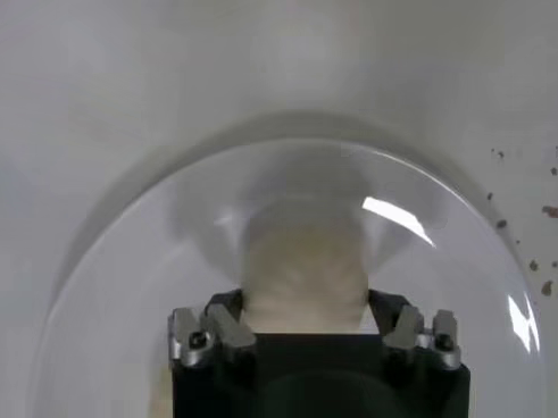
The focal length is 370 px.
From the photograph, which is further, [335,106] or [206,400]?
[335,106]

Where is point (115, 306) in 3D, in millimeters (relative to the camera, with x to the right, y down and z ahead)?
(-96, 57, 221)

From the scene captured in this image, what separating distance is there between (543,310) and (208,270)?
0.246 metres

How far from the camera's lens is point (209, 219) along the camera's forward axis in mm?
228

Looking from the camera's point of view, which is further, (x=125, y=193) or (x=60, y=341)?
(x=125, y=193)

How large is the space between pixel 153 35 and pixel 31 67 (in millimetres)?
77

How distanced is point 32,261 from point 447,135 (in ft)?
0.934

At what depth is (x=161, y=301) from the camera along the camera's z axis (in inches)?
9.13

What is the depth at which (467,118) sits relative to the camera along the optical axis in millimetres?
258

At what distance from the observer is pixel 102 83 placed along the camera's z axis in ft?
0.772

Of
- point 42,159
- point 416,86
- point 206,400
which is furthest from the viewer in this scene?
point 416,86

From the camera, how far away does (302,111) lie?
24.7cm

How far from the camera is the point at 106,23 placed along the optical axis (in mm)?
235

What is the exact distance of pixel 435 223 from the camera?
0.235 metres

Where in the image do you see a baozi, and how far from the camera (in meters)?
(304, 267), 0.226 meters

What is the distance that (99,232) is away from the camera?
0.777 feet

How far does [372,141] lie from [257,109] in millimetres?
80

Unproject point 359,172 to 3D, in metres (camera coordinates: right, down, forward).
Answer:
(0.049, -0.022, 0.226)
